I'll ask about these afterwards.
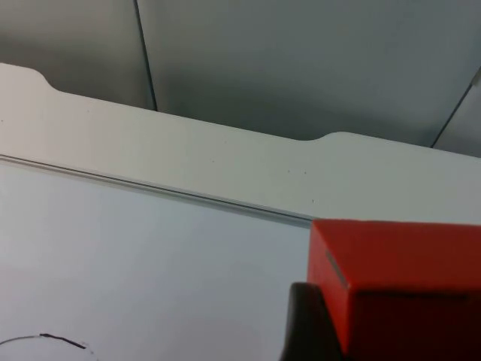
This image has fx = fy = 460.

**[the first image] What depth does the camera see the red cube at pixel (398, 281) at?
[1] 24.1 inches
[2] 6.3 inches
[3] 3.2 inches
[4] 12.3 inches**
[3] 3.2 inches

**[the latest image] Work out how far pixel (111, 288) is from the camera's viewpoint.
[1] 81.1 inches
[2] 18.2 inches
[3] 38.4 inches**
[2] 18.2 inches

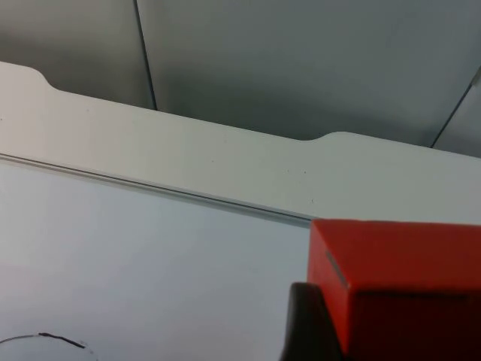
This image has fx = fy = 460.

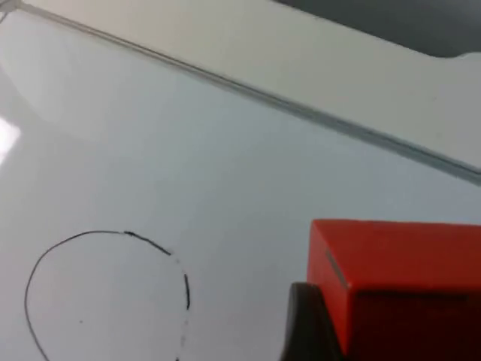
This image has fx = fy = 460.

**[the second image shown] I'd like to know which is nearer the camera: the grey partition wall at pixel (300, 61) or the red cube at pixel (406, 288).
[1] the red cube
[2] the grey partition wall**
[1] the red cube

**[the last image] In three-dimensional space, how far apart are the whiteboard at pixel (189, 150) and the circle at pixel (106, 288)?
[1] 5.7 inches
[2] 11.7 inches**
[1] 5.7 inches

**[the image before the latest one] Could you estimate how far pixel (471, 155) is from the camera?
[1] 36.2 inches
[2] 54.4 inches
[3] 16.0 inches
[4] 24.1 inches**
[4] 24.1 inches

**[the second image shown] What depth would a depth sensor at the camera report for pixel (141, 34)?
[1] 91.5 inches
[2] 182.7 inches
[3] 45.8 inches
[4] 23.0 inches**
[4] 23.0 inches

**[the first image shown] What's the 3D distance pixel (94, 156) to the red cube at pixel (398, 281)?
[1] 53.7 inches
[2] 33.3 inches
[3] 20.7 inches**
[3] 20.7 inches

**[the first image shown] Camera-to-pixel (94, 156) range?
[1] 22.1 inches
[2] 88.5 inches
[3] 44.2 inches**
[1] 22.1 inches

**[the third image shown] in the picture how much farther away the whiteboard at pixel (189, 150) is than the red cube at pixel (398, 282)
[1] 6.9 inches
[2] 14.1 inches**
[2] 14.1 inches

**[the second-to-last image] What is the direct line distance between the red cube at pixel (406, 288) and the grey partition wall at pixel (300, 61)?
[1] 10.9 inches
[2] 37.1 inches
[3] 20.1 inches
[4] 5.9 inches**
[3] 20.1 inches

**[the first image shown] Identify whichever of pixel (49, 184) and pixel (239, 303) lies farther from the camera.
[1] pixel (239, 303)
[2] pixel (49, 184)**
[2] pixel (49, 184)

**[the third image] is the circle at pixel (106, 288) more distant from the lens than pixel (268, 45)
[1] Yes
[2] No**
[2] No

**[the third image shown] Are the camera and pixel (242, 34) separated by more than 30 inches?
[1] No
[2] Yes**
[1] No

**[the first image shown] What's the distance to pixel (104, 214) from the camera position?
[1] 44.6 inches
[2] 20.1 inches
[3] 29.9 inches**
[2] 20.1 inches

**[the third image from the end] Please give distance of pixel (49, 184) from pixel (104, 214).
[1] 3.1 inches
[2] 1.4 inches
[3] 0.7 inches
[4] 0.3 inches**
[1] 3.1 inches

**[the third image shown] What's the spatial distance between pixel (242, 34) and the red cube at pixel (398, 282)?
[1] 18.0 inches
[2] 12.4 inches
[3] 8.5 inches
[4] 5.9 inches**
[1] 18.0 inches

